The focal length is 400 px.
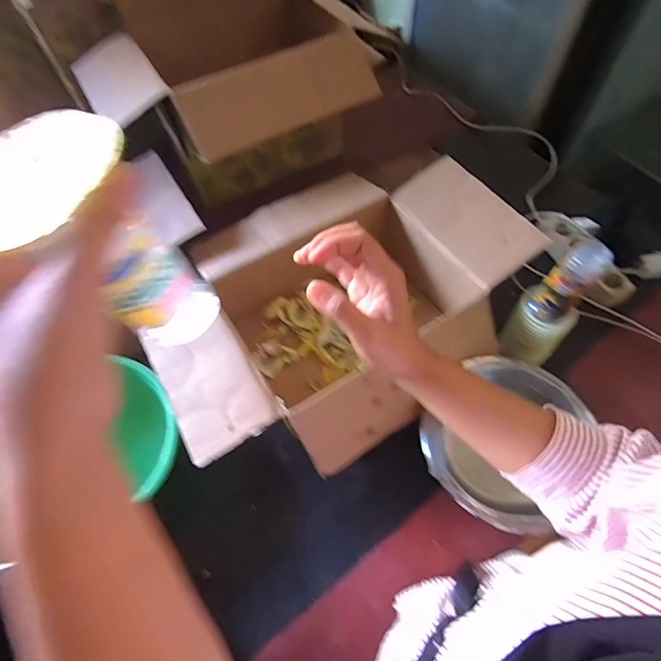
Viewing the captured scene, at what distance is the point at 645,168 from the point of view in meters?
0.958

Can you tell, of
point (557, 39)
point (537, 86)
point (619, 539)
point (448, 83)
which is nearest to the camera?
point (619, 539)

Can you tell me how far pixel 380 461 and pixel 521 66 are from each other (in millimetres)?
1102

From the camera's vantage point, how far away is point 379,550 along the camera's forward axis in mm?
529

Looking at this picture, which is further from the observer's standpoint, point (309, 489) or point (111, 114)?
point (111, 114)

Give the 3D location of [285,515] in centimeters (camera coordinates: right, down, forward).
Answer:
(-6.3, 26.0, 56.2)

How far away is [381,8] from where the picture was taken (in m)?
1.735

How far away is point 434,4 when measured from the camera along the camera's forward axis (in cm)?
111.3

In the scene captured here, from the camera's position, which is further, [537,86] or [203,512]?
[537,86]

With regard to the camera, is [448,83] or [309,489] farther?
[448,83]

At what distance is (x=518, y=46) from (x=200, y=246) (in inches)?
38.57

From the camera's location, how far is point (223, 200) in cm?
85.5

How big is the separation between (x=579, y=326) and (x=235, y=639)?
708 mm

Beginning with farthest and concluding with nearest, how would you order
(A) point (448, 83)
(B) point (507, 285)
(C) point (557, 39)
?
(A) point (448, 83), (C) point (557, 39), (B) point (507, 285)

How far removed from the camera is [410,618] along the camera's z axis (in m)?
0.384

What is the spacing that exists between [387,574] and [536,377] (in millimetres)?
336

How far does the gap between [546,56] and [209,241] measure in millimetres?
957

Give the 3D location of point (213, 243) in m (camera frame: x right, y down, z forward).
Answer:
(-0.193, -0.143, 0.661)

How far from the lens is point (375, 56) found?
81.8 cm

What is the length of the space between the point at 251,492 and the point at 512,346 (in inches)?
18.06

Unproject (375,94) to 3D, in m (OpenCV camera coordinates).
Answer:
(0.077, -0.401, 0.682)

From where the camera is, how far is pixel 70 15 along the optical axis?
72.4cm

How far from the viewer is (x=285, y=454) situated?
582 mm
